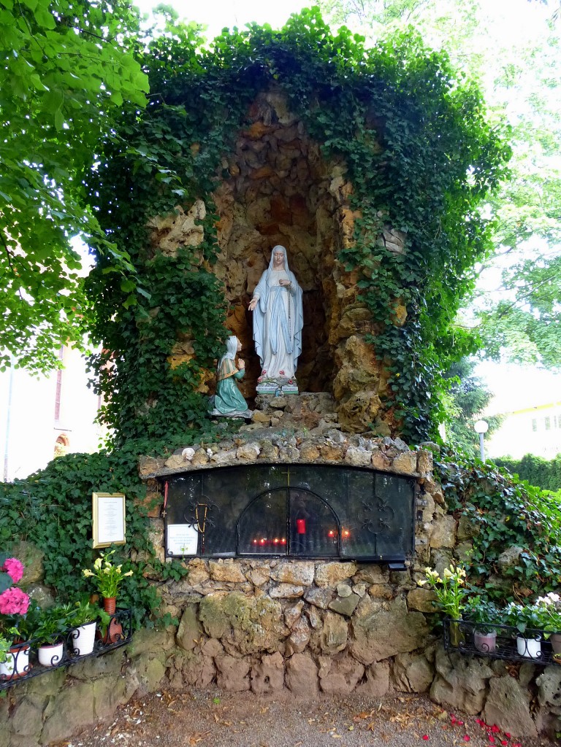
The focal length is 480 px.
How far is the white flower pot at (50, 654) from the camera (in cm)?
358.6
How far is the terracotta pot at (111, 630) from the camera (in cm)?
419.5
